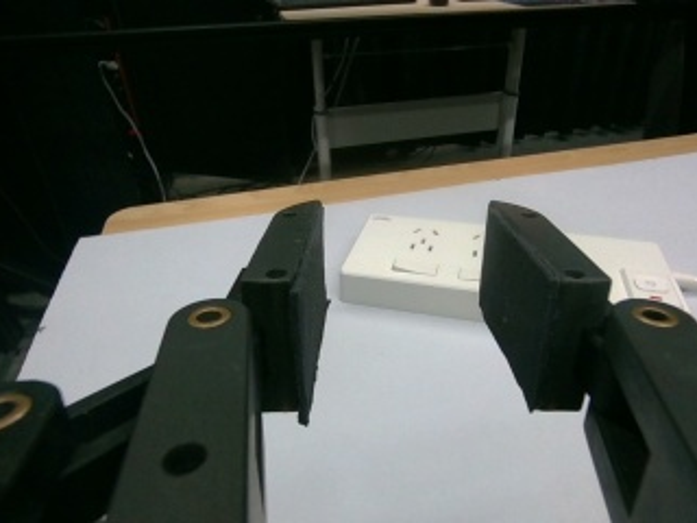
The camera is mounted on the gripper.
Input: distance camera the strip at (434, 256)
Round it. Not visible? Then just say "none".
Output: 1 foot
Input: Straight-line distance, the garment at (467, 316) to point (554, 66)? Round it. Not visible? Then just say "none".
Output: none
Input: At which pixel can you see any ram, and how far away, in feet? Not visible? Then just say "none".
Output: none
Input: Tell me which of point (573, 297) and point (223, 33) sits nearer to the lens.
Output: Point (573, 297)
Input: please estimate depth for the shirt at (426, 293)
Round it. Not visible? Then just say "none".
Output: none
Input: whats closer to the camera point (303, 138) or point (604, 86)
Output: Point (303, 138)
